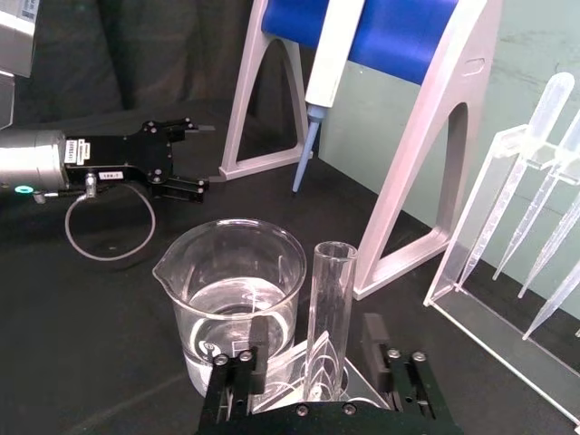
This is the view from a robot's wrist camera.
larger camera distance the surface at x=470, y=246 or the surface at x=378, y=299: the surface at x=378, y=299
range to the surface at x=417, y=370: 0.132 m
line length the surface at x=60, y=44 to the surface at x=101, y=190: 0.418 m
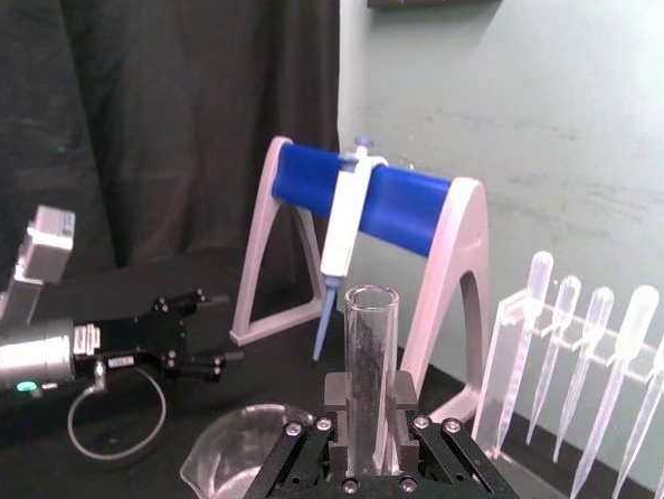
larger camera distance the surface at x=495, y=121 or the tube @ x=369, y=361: the surface at x=495, y=121
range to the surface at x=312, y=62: 0.890 m
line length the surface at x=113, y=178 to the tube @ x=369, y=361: 0.758 m
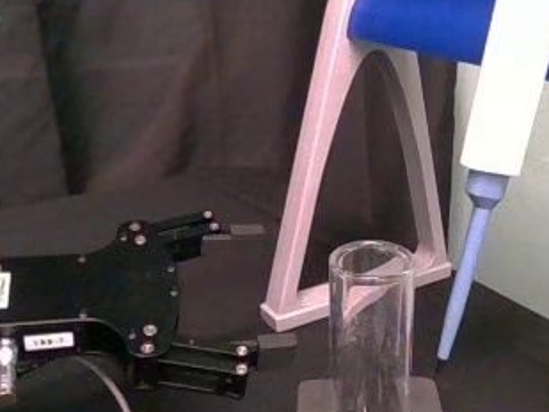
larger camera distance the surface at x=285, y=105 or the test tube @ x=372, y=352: the surface at x=285, y=105
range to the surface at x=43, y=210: 0.729 m
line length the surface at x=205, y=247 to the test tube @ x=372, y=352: 0.248 m
